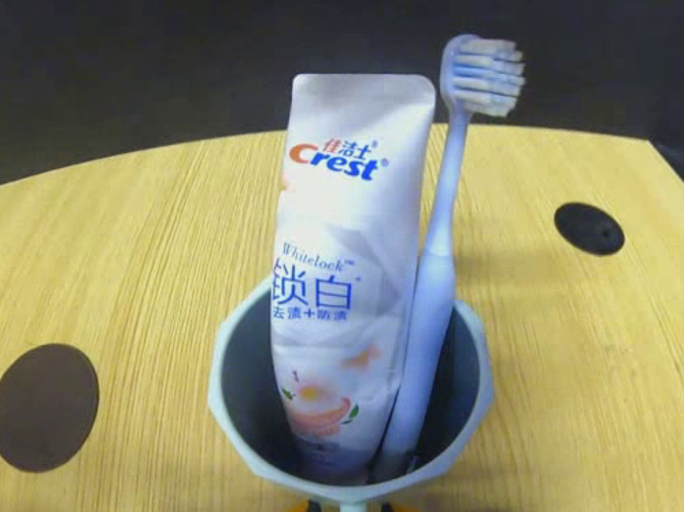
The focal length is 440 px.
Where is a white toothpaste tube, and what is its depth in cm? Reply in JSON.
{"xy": [361, 114], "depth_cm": 8.7}
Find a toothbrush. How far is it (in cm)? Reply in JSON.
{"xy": [483, 62], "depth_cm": 7.4}
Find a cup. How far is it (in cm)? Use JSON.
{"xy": [246, 401], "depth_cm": 12.6}
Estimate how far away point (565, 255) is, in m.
0.261
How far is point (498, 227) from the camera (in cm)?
27.6
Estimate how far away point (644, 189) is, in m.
0.298
